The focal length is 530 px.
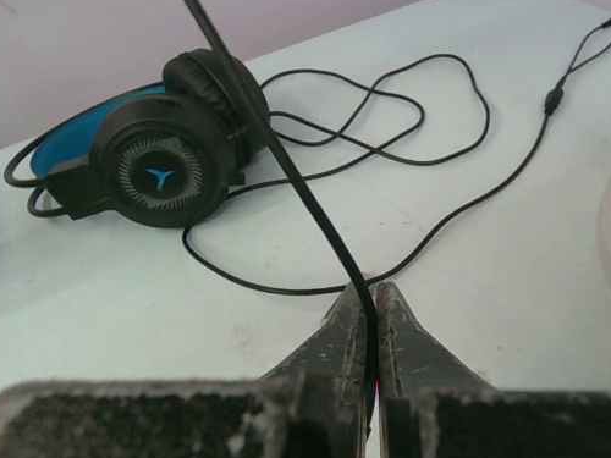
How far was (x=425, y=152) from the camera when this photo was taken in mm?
444

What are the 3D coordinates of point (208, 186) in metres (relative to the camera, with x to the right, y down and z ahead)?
(-0.069, -0.031, 0.396)

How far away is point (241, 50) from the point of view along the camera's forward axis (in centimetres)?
72.1

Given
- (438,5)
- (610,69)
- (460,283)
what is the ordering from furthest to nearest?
(438,5) → (610,69) → (460,283)

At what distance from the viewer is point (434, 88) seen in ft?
1.70

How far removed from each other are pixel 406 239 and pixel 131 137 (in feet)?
0.66

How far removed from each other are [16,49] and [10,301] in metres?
0.35

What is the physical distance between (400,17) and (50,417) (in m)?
0.71

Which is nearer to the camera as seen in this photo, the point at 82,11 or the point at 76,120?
the point at 76,120

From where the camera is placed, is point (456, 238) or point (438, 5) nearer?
point (456, 238)

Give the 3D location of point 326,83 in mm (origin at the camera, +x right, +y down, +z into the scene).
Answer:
(25, -157, 570)

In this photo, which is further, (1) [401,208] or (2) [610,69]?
(2) [610,69]

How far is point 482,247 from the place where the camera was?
1.146ft

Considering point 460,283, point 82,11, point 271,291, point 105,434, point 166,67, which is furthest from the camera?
point 82,11

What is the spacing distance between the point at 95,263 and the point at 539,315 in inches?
12.73

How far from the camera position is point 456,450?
3.0 centimetres

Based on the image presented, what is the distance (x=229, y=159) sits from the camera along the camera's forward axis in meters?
0.40

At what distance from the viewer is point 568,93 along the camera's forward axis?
46.6cm

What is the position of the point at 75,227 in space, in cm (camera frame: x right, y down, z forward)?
(-18.9, -0.1, 46.4)

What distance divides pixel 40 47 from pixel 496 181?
0.53 metres

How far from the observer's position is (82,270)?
16.55 inches

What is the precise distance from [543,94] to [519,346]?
287mm

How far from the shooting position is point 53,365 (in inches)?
14.03
